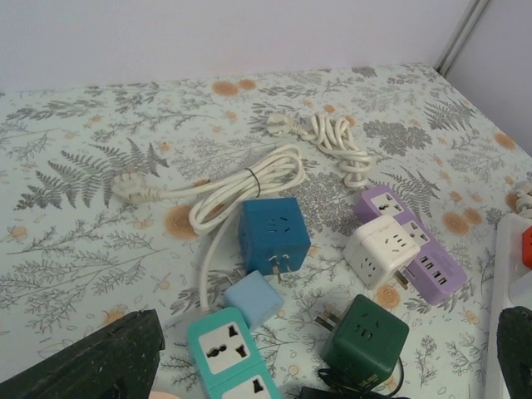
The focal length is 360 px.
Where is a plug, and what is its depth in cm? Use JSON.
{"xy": [381, 249], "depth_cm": 37.6}
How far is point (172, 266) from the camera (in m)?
0.365
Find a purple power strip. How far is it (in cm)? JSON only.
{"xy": [436, 276], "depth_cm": 41.4}
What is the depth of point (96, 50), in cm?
46.6
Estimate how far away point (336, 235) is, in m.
0.445
